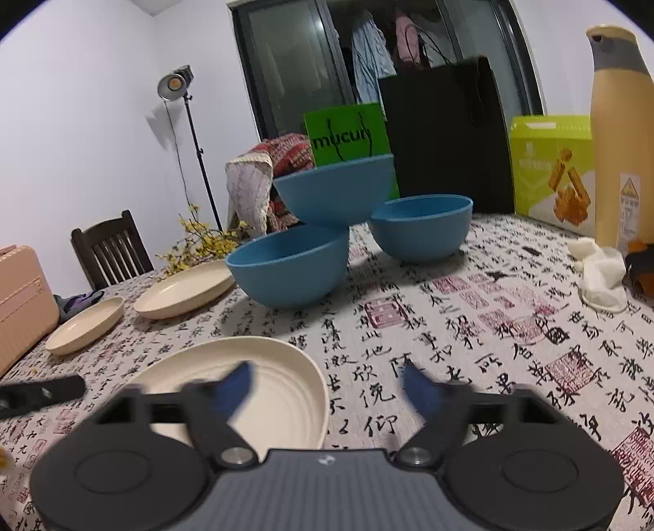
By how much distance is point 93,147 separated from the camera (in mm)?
952

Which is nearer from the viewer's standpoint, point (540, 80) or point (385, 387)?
point (385, 387)

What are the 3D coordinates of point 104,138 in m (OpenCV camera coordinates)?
(-1.088, -0.761, 1.029)

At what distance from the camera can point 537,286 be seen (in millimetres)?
273

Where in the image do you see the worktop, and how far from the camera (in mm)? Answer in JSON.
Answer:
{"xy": [450, 327], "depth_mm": 256}

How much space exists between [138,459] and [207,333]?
32.4 cm

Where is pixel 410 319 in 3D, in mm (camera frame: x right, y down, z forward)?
(79, 24, 284)

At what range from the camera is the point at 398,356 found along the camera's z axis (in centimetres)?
23.7

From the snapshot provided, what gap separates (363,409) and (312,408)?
3.5 centimetres

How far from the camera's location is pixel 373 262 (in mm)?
440

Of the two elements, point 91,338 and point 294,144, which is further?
point 294,144

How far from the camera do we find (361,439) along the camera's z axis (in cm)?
17.2

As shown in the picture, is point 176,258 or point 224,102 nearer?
point 176,258

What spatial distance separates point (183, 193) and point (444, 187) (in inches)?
74.61

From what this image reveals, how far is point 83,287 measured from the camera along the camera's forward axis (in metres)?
0.872

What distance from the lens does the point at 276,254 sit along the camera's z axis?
42.8cm

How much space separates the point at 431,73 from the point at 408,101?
85 millimetres

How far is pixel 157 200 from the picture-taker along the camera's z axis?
1536 millimetres
